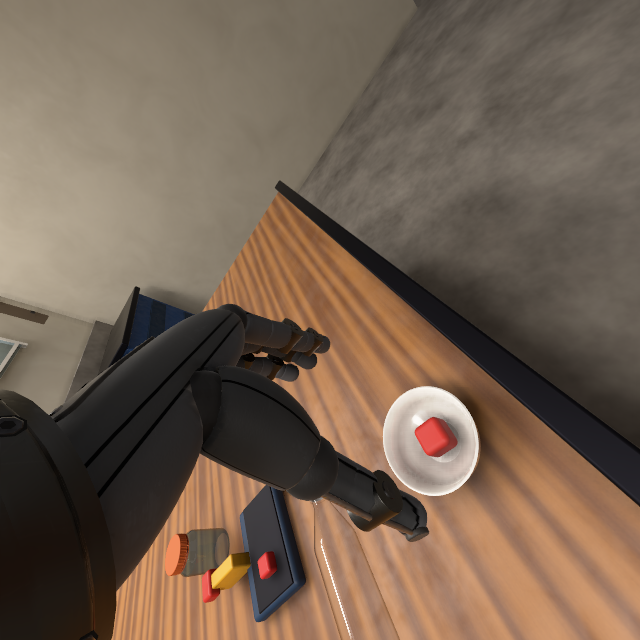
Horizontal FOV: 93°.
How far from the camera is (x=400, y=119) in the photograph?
87.62 inches

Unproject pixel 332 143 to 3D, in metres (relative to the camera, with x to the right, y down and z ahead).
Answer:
(0.123, -1.730, 2.946)

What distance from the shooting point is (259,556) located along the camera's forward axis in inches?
21.60

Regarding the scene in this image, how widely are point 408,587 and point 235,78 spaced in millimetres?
3218

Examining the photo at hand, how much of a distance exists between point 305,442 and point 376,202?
7.212 ft

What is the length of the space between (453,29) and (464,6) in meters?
0.185

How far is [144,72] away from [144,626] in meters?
3.161

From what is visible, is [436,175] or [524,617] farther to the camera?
[436,175]

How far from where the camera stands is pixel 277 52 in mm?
2469

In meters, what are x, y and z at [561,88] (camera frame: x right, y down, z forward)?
(1.094, -1.049, 1.362)

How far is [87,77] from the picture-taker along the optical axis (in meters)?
2.166

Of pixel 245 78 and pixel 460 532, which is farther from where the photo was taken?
pixel 245 78

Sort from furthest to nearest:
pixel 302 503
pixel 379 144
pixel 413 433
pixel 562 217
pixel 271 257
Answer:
pixel 379 144
pixel 562 217
pixel 271 257
pixel 302 503
pixel 413 433

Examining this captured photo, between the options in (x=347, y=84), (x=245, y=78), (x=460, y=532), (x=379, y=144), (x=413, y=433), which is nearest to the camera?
(x=460, y=532)

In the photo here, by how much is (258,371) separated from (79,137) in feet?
10.386

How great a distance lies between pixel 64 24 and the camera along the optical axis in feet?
6.557

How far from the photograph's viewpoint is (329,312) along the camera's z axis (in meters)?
0.704

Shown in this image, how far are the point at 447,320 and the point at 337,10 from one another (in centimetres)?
322.7

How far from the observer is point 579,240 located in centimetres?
109.3

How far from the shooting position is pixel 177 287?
10.617 ft

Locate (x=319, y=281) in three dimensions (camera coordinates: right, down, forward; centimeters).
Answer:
(-0.1, -10.0, 78.2)

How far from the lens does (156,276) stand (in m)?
3.095

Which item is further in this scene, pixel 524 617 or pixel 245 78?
pixel 245 78
